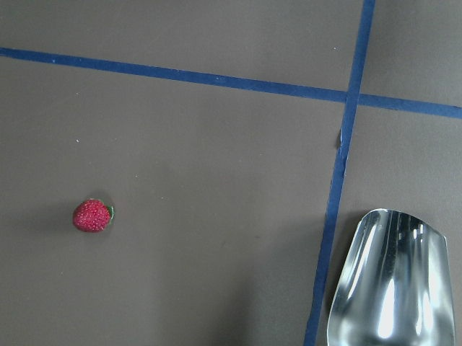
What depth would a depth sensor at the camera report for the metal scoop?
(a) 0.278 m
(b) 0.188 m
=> a
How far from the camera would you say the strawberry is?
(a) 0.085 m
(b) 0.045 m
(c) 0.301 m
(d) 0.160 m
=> c
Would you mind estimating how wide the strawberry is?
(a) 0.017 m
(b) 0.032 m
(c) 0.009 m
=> b
